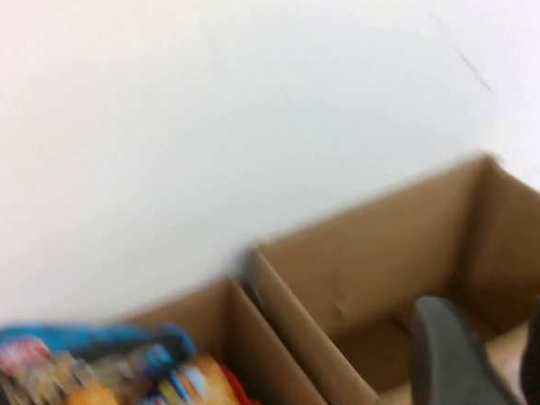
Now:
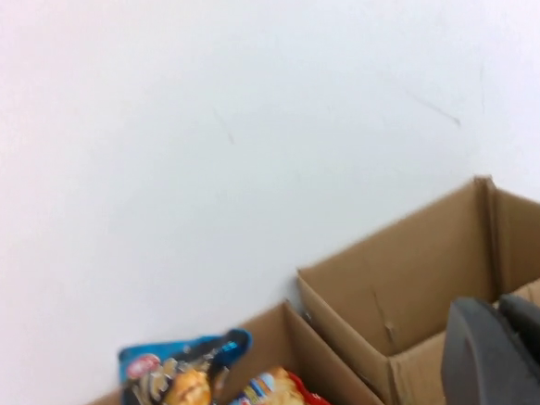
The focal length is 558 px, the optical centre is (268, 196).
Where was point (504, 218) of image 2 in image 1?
[503, 208]
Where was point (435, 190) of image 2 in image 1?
[435, 161]
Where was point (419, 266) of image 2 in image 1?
[393, 249]
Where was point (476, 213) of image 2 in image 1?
[469, 194]
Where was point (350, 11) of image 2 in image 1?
out of view
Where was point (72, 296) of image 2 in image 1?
out of view
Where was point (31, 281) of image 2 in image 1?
out of view
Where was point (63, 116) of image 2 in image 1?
out of view
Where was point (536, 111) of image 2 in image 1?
out of view
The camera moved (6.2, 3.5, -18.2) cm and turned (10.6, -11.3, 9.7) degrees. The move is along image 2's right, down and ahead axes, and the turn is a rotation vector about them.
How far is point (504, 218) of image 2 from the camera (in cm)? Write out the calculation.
In image 1: (503, 208)
Lens distortion: small
Corrected for the turn = (503, 208) rotated by (-10.6, 11.3, -9.7) degrees = (659, 264)
Parallax in x = 659 - 504 = 155 px
Pixels from centre = 659 - 268 = 391 px
Depth = (focal length * move right - pixels from centre * move ahead) / parallax = (558 * 6.2 - 391 * (-18.2)) / 155 = (3459.6 - (-7116.2)) / 155 = 10575.8 / 155 = 68.2 cm
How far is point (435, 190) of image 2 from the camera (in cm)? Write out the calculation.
In image 1: (435, 161)
Lens distortion: small
Corrected for the turn = (435, 161) rotated by (-10.6, 11.3, -9.7) degrees = (564, 226)
Parallax in x = 564 - 435 = 129 px
Pixels from centre = 564 - 268 = 296 px
Depth = (focal length * move right - pixels from centre * move ahead) / parallax = (558 * 6.2 - 296 * (-18.2)) / 129 = (3459.6 - (-5387.2)) / 129 = 8846.8 / 129 = 68.6 cm
